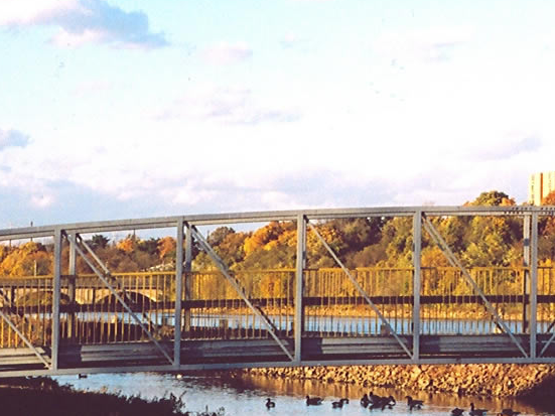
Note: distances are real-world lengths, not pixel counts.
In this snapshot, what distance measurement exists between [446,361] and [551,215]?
4757 mm

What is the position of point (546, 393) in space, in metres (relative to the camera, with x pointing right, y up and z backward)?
(12.03, -8.33, -75.16)

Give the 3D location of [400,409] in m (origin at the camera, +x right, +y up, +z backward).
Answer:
(5.09, -8.39, -70.33)

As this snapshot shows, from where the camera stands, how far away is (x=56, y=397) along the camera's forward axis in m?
51.4

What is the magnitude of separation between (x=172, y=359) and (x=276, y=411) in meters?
26.0

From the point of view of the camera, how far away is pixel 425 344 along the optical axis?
4365cm

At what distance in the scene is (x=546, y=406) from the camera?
72.2 metres

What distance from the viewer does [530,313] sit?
42251 millimetres

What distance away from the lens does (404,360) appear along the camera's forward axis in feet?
137

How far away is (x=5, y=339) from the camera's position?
62269mm

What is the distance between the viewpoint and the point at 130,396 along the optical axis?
5650 cm

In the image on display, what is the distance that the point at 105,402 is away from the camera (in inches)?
2063

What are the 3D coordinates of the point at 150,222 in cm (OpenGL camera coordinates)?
(-319, -37, -4423)

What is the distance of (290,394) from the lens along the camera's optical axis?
78.2m
